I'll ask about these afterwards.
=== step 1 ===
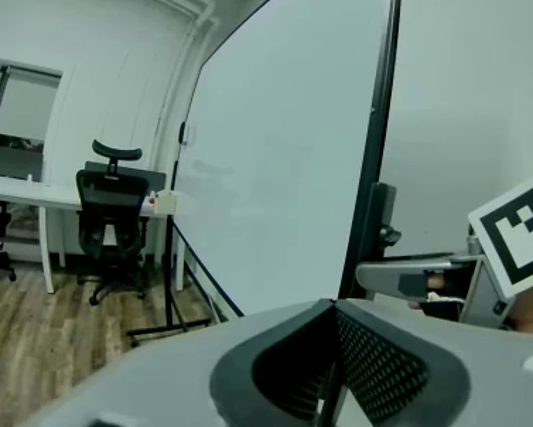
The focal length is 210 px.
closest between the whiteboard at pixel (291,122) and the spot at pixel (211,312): The whiteboard at pixel (291,122).
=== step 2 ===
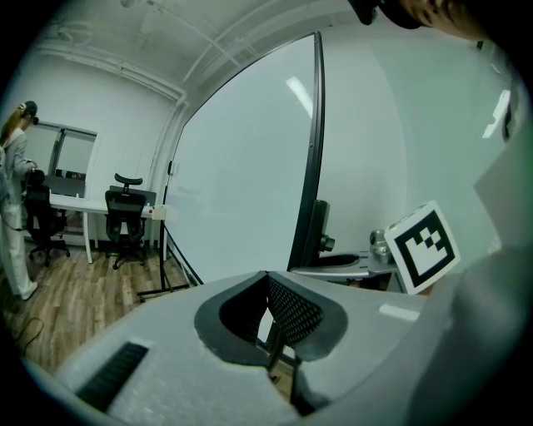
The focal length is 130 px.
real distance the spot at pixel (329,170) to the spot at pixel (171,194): 105.2 cm.
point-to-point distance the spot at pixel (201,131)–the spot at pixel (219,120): 19.6 cm.
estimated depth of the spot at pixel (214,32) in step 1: 229.4 cm.
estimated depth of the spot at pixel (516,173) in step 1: 28.6 cm.
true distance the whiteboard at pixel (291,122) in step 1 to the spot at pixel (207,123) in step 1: 55.2 cm.
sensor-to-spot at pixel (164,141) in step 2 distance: 180.0 cm.
